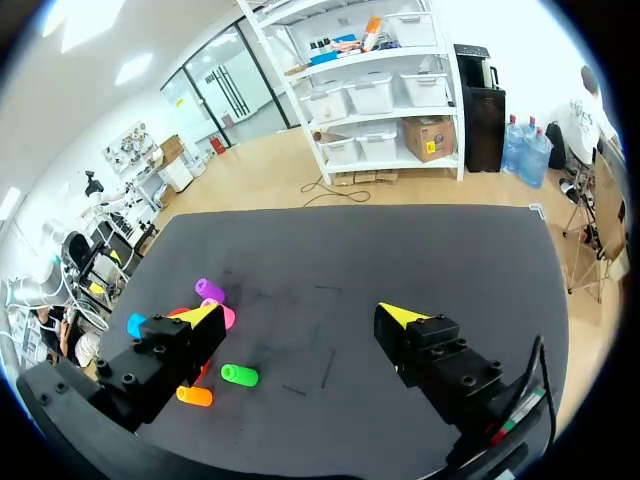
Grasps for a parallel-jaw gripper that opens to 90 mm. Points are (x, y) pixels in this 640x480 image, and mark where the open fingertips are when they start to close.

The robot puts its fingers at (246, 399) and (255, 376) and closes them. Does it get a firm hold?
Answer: No

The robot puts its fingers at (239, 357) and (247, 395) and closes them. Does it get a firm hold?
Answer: Yes

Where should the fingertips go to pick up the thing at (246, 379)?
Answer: [[240, 391], [245, 360]]

